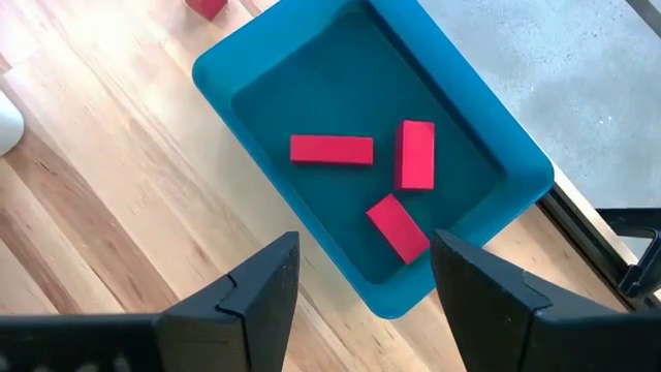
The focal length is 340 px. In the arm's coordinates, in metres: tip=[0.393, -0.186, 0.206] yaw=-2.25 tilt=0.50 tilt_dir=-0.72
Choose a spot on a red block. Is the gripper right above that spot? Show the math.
Red block: at (388, 216)
Where the gripper would land: (342, 237)
Error right in the picture: about 0.041 m
Error up in the picture: about 0.019 m
Picture right, in the arm's axes = (cos(yaw), sin(yaw)) = (cos(-2.25), sin(-2.25)) = (-0.628, -0.778)
Picture up, in the arm's axes = (-sin(yaw), cos(yaw)) = (0.778, -0.628)
Move = error right * picture right + error up * picture up = 0.041 * (-0.628, -0.778) + 0.019 * (0.778, -0.628) = (-0.011, -0.044) m
Target = tip + move = (0.393, -0.186) + (-0.011, -0.044) = (0.382, -0.230) m
Length of the move = sqrt((-0.011)^2 + (-0.044)^2) = 0.045 m
Lined up (within 0.02 m)? 0.045 >= 0.02, so no
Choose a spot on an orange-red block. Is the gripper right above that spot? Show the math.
Orange-red block: at (313, 149)
Where the gripper would land: (342, 237)
Error right in the picture: about -0.028 m
Error up in the picture: about 0.080 m
Picture right, in the arm's axes = (cos(yaw), sin(yaw)) = (cos(-2.25), sin(-2.25)) = (-0.628, -0.778)
Picture up, in the arm's axes = (-sin(yaw), cos(yaw)) = (0.778, -0.628)
Move = error right * picture right + error up * picture up = -0.028 * (-0.628, -0.778) + 0.080 * (0.778, -0.628) = (0.080, -0.028) m
Target = tip + move = (0.393, -0.186) + (0.080, -0.028) = (0.473, -0.214) m
Length of the move = sqrt(0.080^2 + (-0.028)^2) = 0.085 m
Lined up (within 0.02 m)? 0.085 >= 0.02, so no
